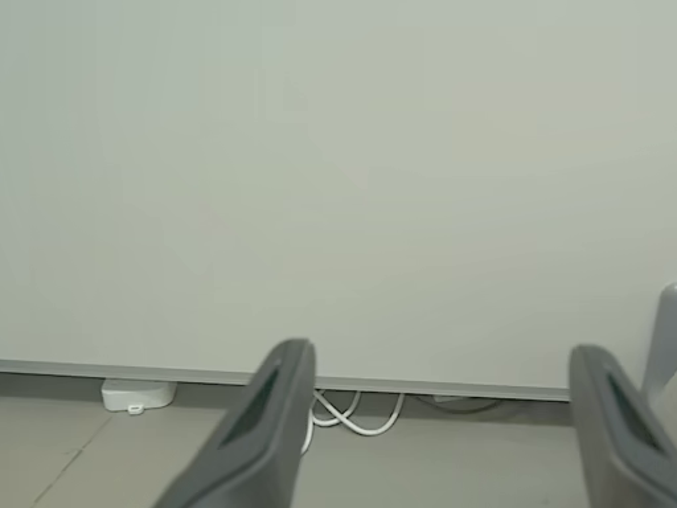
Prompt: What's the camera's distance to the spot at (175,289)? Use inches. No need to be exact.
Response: 33 in.

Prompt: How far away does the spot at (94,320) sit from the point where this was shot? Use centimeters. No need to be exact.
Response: 89 cm.

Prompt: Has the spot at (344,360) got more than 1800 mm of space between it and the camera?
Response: No.

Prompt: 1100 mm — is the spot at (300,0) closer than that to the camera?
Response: Yes.

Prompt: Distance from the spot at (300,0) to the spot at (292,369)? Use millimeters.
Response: 624 mm.

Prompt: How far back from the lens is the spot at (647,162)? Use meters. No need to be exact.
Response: 0.65 m.

